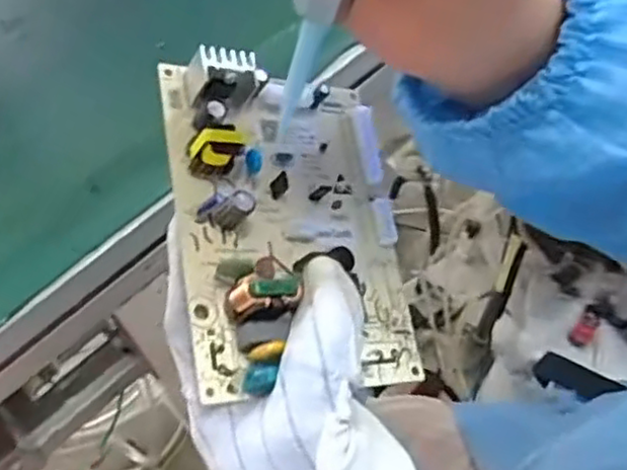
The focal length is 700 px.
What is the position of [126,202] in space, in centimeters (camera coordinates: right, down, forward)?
(-11.0, -1.9, 40.6)

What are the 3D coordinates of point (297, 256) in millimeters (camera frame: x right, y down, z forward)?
(-7, 9, 284)

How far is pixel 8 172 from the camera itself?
0.426 m

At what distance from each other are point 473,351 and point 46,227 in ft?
2.482

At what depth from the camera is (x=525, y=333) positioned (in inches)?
27.87

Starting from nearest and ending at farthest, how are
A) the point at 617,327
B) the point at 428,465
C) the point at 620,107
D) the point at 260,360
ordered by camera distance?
the point at 620,107, the point at 260,360, the point at 428,465, the point at 617,327

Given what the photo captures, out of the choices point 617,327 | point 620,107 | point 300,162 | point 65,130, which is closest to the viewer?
point 620,107

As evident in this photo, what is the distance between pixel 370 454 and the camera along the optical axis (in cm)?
24.8

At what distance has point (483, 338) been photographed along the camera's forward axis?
1.021 meters

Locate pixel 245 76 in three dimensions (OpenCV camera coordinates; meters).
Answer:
(-0.028, -0.064, 0.282)

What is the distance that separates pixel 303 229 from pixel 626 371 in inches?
20.08

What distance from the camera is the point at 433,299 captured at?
1.087 meters

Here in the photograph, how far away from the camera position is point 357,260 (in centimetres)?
29.8

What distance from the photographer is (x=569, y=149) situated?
0.232m

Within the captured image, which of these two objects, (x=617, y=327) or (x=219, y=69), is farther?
(x=617, y=327)

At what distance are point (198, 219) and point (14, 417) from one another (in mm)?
294

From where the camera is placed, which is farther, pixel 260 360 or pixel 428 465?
pixel 428 465

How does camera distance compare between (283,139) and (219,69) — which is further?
(283,139)

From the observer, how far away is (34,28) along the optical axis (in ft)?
1.643

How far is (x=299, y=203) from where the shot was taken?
0.295 meters

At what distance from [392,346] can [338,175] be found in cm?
7.9

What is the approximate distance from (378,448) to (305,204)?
0.339 feet
